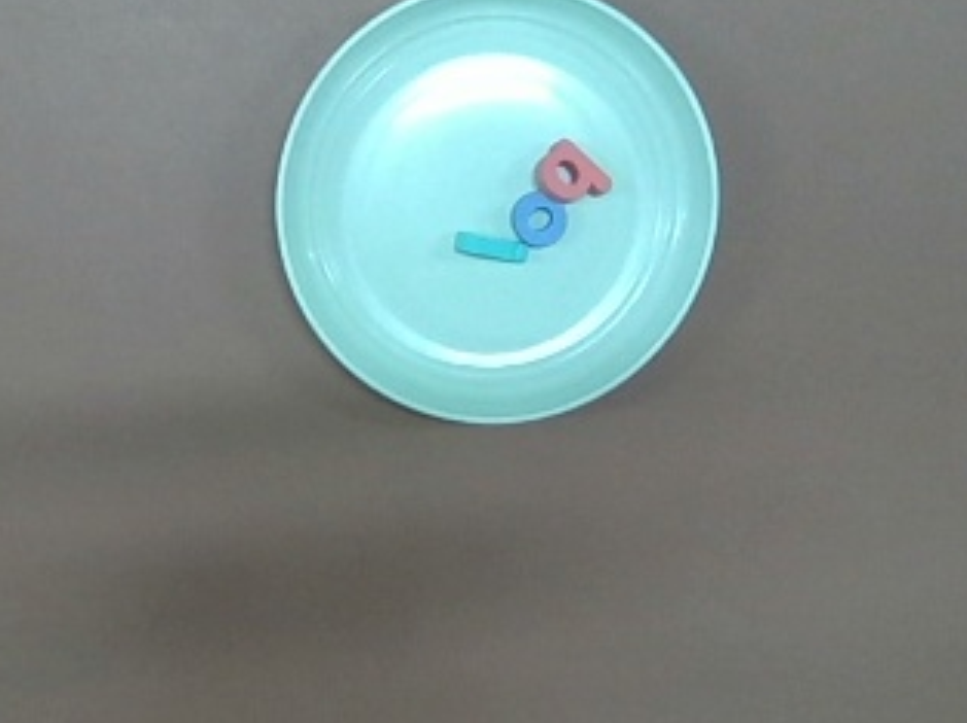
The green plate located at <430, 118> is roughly 194 mm across.
